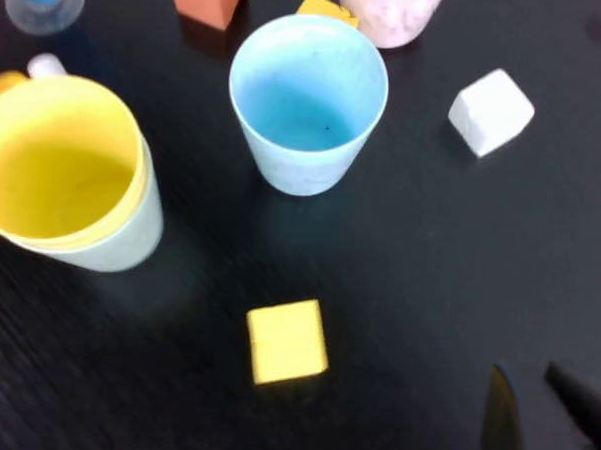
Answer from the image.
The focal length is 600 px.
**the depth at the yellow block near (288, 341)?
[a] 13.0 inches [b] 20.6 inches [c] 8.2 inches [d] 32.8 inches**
[a] 13.0 inches

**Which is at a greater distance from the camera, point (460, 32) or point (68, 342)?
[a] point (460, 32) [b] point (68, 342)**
[a] point (460, 32)

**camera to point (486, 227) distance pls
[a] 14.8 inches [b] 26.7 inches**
[a] 14.8 inches

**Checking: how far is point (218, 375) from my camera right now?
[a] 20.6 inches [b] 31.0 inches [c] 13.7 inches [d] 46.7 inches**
[c] 13.7 inches

